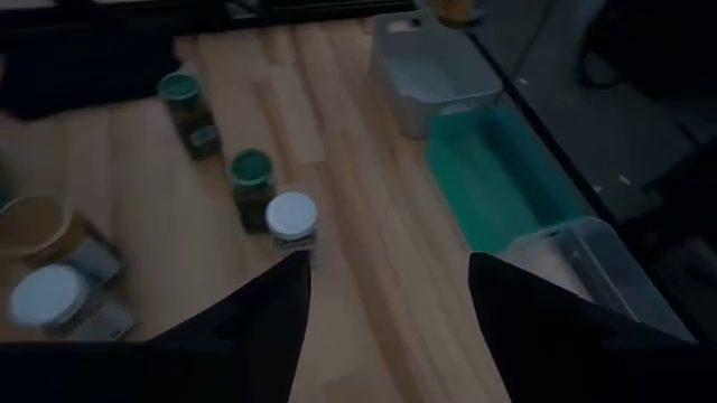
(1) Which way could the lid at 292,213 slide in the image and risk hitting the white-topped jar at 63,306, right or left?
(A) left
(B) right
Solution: (A) left
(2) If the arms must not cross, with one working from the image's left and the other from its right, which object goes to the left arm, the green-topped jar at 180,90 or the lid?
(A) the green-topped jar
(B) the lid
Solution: (A) the green-topped jar
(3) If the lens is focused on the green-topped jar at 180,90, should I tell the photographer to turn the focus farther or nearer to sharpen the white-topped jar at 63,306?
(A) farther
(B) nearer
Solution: (B) nearer
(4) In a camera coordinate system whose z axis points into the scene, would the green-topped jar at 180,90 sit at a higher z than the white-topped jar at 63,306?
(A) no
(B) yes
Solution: (B) yes
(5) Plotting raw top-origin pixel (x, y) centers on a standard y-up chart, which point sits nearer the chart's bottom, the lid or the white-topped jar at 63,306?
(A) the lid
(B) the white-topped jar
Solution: (A) the lid
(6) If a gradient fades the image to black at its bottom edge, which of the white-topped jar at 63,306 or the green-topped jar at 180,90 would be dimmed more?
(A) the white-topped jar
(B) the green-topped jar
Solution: (A) the white-topped jar
